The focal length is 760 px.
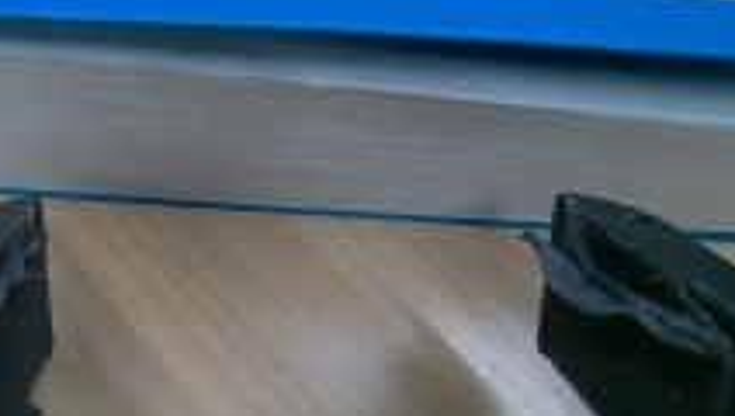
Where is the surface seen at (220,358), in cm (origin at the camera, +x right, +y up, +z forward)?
(-2.1, -2.2, 10.6)

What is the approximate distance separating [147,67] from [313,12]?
23 millimetres

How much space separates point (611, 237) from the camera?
0.084 meters

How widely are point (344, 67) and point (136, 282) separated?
4.7 centimetres

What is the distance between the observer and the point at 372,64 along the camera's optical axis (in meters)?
0.085

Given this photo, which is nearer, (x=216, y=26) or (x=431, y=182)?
(x=216, y=26)

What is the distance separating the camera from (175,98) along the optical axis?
0.301ft

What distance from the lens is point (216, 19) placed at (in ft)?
0.271

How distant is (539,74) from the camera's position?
0.335 feet

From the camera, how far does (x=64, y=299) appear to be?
0.339ft

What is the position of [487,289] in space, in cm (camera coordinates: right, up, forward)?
(1.8, -1.3, 12.4)

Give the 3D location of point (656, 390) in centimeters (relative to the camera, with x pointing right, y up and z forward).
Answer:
(2.7, -1.7, 7.8)

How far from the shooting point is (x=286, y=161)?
10.7 cm

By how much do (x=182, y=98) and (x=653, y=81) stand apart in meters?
0.062

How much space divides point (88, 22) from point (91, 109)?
0.047 ft

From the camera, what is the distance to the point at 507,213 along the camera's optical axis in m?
0.126

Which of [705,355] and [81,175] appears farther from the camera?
[81,175]

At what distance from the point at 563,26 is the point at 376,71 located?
23mm

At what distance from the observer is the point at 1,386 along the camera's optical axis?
0.069 metres

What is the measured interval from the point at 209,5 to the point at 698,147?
65 mm
